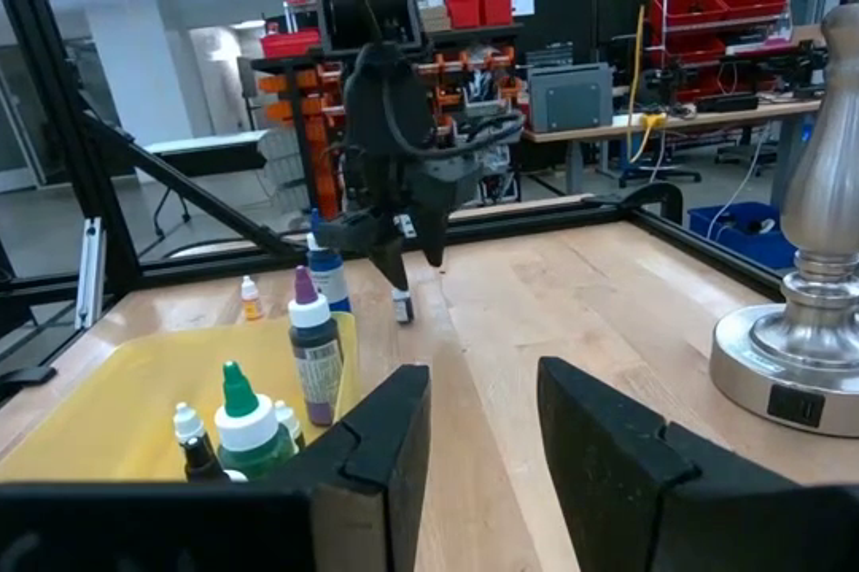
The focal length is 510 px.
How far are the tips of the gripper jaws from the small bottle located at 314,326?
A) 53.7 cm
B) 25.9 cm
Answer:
B
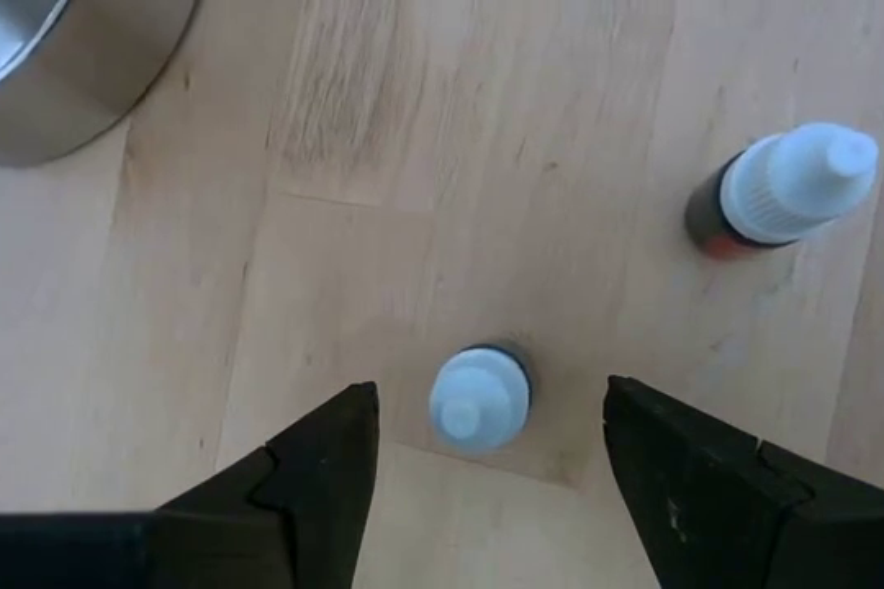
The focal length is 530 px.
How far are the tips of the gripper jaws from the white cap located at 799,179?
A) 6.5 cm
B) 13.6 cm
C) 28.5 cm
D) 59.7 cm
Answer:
A
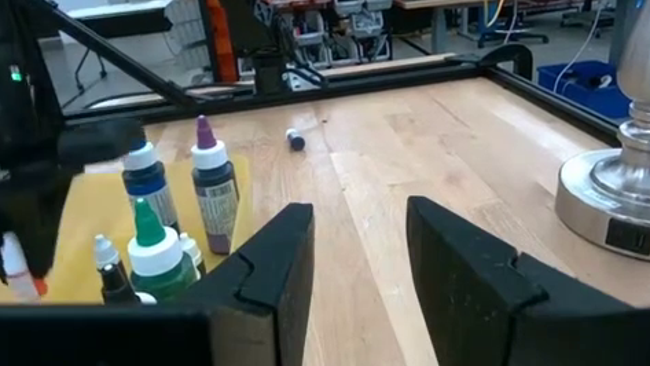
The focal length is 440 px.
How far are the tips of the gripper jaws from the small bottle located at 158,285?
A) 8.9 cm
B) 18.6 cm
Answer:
B
